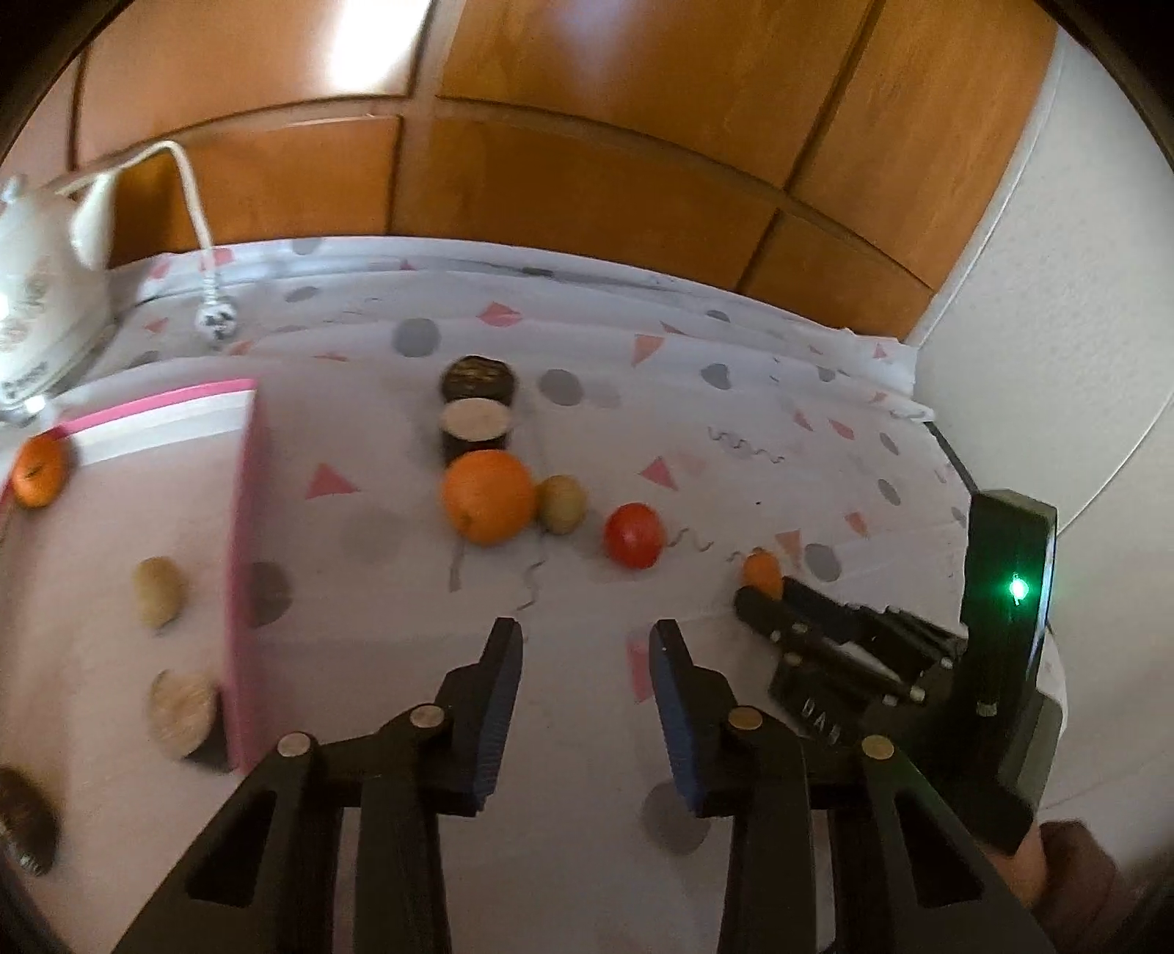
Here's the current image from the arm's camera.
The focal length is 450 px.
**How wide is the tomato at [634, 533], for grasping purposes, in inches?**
About 1.2 inches across.

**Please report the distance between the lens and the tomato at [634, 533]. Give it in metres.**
That's 0.203 metres.

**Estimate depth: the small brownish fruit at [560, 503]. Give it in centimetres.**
That's 20.5 centimetres.

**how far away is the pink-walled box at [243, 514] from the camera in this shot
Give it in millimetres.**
Somewhere near 146 millimetres.

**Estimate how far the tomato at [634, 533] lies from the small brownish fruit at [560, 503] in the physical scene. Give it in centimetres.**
approx 3.6 centimetres

